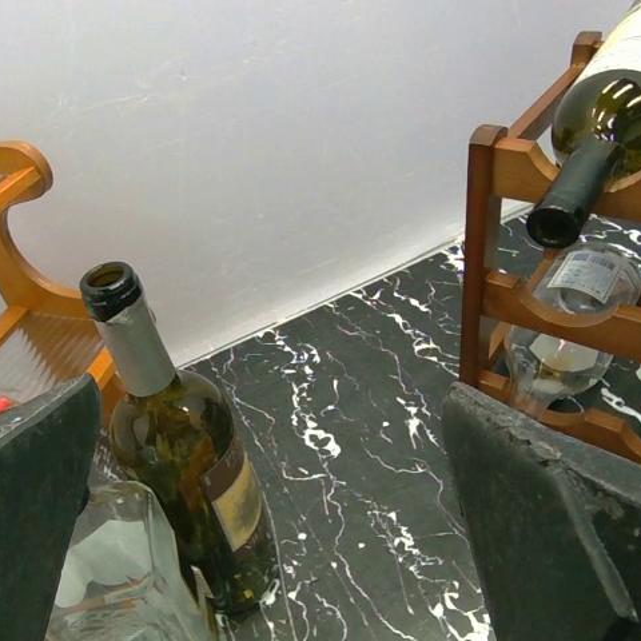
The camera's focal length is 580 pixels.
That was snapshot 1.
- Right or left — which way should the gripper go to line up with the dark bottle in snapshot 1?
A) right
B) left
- B
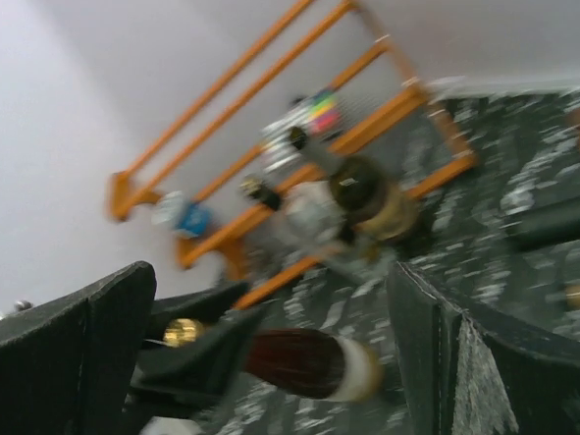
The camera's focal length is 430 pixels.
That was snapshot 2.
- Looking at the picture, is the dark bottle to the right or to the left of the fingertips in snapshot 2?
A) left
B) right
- B
